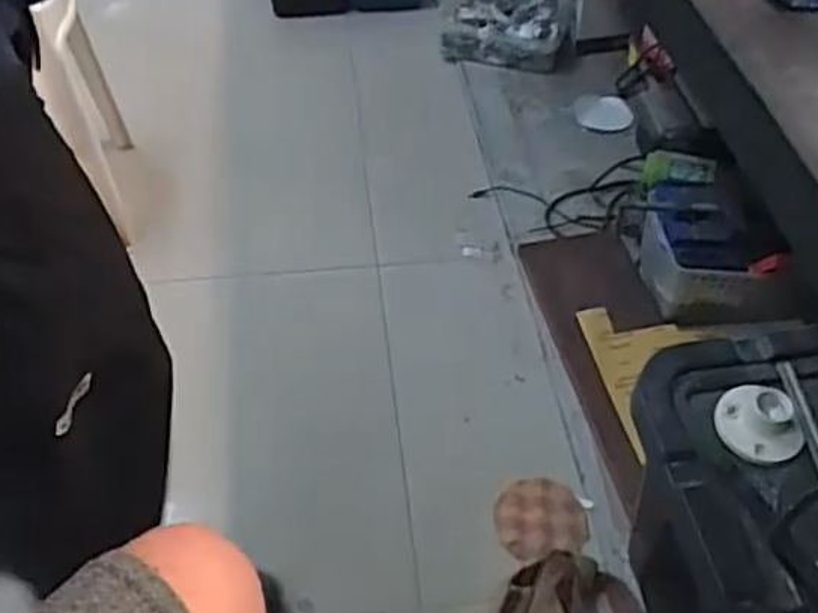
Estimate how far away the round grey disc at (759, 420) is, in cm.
82.2
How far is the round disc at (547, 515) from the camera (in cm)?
116.4
